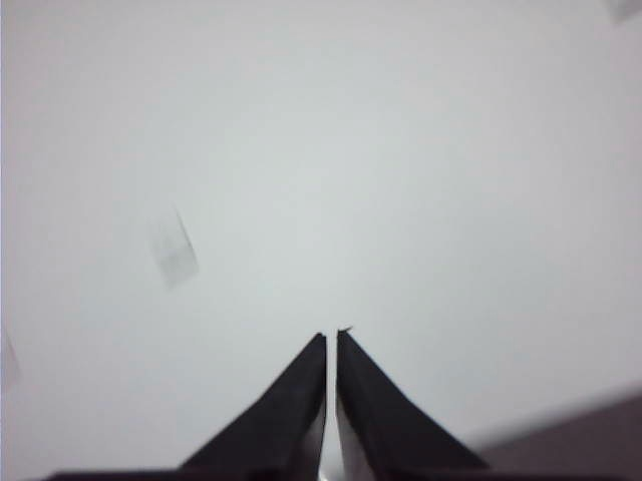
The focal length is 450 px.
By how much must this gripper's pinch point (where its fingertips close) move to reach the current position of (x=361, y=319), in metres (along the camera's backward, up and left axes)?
(-0.659, -0.110, -0.055)

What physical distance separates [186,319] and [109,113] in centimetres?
39.3

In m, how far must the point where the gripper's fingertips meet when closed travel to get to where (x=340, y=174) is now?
0.657

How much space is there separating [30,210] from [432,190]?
28.25 inches

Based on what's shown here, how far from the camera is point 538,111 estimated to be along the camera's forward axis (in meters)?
0.713

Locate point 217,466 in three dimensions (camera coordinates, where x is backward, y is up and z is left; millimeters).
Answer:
(-67, -34, 17)

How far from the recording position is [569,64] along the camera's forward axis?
706 millimetres

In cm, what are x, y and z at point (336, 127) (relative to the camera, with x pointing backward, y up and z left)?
(-76.2, 18.8, -1.3)

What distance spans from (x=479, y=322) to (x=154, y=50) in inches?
28.68

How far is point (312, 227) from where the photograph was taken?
2.546 ft

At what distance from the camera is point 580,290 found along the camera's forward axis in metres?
0.693

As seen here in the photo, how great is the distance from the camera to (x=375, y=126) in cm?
75.4

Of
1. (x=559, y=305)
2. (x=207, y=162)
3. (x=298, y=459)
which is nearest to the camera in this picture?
(x=298, y=459)

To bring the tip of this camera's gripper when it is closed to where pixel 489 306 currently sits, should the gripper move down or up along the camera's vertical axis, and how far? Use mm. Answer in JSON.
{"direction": "down", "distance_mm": 80}

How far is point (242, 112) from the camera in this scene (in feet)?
2.571

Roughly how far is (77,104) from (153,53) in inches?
6.64

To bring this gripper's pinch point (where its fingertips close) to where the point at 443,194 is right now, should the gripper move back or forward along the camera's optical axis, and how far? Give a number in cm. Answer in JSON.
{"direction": "forward", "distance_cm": 61.8}

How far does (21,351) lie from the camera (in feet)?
2.724

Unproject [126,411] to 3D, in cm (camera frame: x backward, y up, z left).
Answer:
(-81.4, -30.9, 36.2)

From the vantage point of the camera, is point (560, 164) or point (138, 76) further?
point (138, 76)

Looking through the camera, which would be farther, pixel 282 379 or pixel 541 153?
pixel 541 153

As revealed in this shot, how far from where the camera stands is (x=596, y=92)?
0.698m

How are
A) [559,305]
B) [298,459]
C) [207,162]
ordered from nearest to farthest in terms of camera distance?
[298,459] → [559,305] → [207,162]

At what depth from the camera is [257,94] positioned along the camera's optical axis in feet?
2.560

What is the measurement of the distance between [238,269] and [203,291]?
0.074m

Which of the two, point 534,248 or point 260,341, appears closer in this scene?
point 534,248

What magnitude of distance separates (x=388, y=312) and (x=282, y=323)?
0.186 metres
